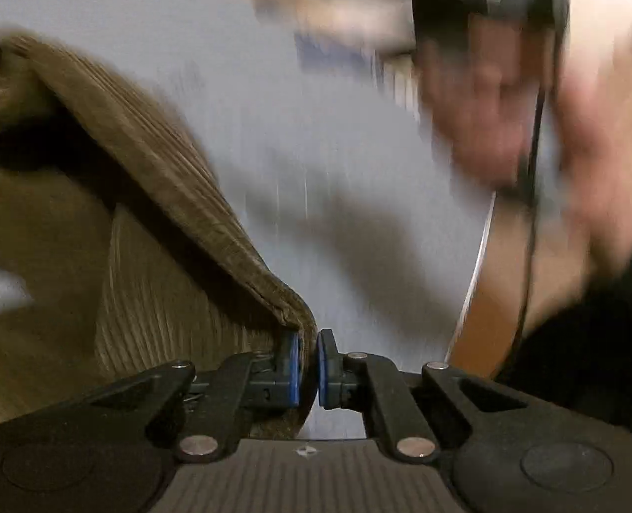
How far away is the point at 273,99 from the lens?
0.49 meters

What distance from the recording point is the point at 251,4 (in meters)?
0.81

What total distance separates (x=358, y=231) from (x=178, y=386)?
311 millimetres

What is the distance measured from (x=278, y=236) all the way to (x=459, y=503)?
0.29 meters

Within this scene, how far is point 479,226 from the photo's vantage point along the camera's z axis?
540mm

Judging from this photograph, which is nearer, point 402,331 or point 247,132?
point 402,331

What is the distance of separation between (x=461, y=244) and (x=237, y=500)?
47.4cm

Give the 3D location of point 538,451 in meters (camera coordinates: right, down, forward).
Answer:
(0.042, 0.037, 0.054)

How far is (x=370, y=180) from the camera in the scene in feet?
1.51

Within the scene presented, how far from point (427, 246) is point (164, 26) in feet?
1.82

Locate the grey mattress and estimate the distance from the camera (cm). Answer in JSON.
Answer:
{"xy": [231, 81], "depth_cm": 47.5}

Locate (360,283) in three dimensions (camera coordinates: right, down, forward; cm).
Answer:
(4.0, 2.4, 33.2)

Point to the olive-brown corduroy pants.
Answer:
(72, 235)

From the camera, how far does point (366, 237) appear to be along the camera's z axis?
1.244 feet

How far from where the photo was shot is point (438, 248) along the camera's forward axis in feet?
1.42

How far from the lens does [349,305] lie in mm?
308

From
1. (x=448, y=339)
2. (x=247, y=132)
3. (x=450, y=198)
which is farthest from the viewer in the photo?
(x=450, y=198)

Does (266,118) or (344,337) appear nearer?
(344,337)

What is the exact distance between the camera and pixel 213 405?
75 mm
